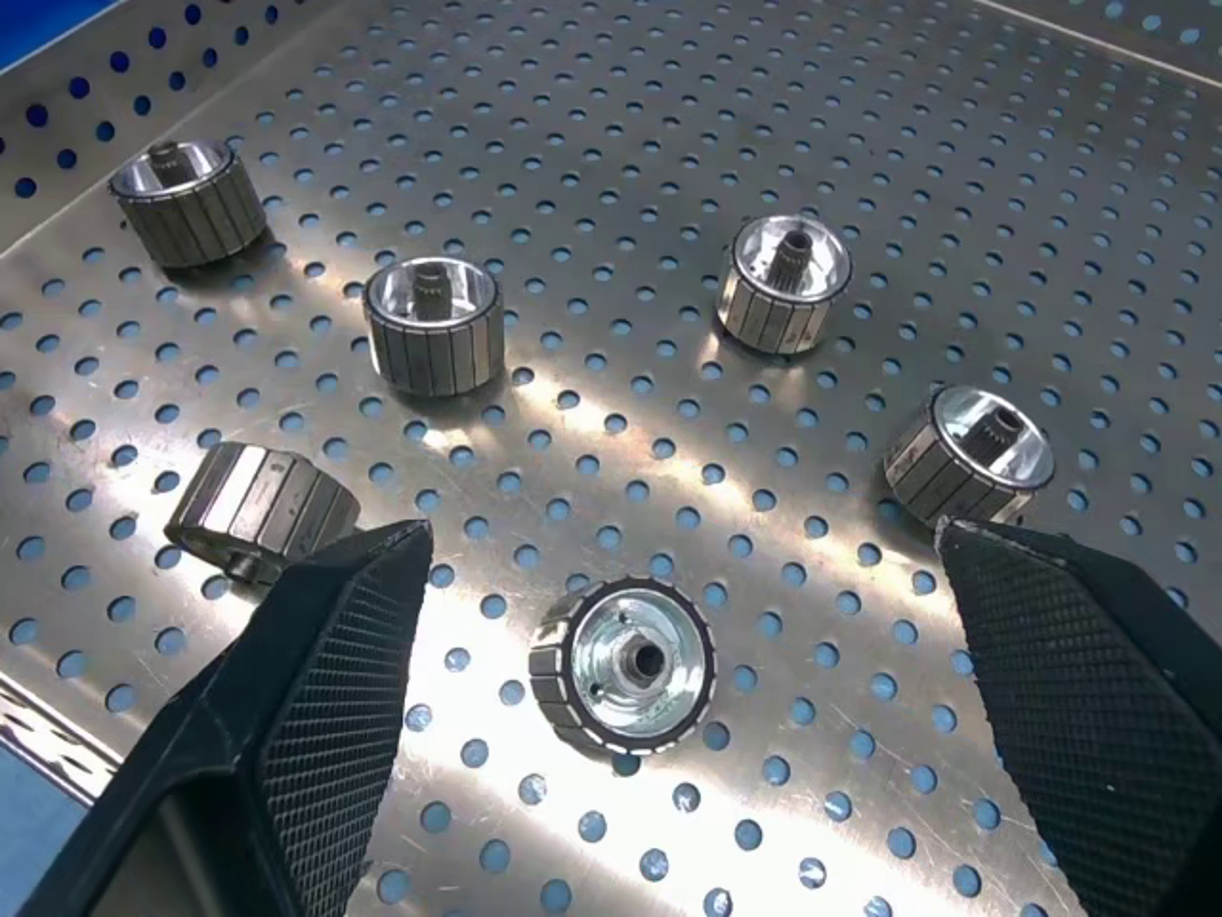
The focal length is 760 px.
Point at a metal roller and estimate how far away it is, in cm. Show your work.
Position in the image: (188, 199)
Edges: (137, 232), (244, 170)
Apparent size = √((244 - 137)² + (232 - 170)²) = 124 px
Actual size ≈ 3.7 cm
Distance = focal length · actual size / apparent size = 760 · 3.7 / 124 = 22.7 cm
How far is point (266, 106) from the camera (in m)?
0.277
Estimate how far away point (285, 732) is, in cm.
6.3
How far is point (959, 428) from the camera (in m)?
0.202
